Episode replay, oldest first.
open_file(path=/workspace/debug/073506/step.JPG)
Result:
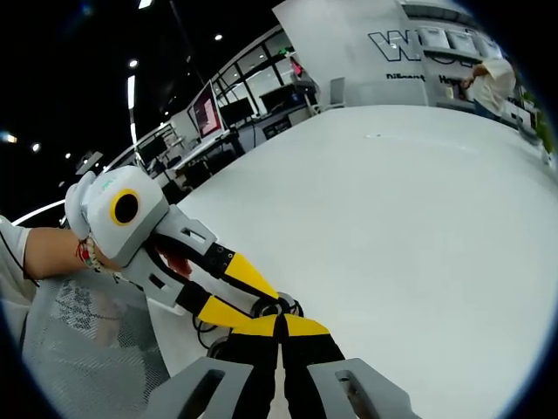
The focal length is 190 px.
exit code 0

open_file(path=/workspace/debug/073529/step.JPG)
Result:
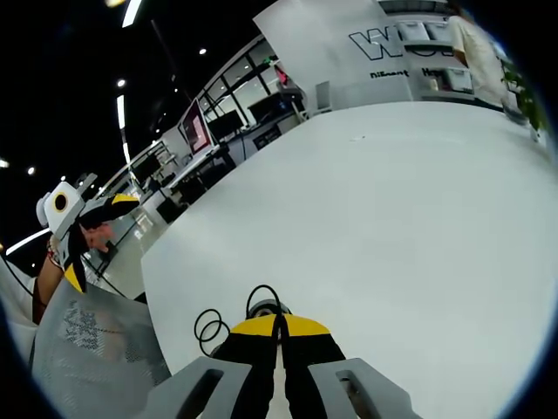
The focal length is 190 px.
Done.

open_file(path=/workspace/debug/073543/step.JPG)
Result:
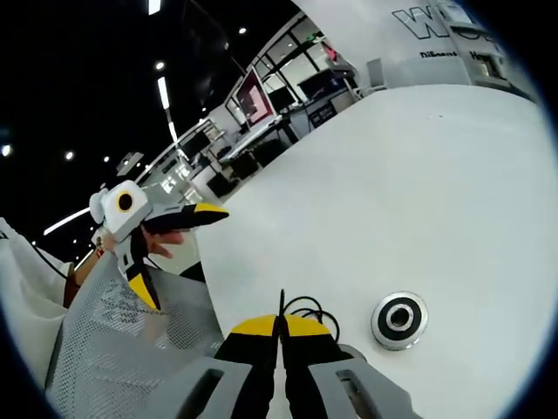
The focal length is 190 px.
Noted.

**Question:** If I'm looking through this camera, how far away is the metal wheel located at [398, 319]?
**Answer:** 91 mm

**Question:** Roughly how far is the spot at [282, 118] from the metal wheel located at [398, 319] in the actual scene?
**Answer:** 738 mm

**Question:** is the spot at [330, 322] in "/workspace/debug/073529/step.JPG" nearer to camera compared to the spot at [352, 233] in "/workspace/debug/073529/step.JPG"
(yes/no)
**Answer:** yes

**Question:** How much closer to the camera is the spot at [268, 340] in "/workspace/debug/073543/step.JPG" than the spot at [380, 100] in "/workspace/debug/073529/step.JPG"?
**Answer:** 742 mm

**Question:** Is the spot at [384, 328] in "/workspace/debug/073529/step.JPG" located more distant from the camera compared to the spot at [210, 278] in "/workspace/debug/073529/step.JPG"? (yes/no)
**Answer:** no

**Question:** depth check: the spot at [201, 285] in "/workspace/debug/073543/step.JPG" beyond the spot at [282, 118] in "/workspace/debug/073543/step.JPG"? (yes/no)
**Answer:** no

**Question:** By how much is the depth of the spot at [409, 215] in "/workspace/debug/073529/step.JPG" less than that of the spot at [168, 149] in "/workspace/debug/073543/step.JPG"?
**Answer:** 4368 mm

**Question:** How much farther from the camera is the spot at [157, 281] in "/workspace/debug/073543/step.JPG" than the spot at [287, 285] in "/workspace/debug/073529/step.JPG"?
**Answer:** 47 mm

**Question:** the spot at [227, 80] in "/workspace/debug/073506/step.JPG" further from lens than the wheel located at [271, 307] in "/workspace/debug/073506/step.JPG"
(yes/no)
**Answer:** yes

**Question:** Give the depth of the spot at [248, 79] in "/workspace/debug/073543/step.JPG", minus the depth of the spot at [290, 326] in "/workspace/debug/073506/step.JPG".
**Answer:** 492 mm

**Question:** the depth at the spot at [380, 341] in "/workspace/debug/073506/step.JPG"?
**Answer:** 99 mm

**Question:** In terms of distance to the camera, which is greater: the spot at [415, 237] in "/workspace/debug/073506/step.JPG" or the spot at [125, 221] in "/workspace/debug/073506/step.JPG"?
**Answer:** the spot at [415, 237] in "/workspace/debug/073506/step.JPG"

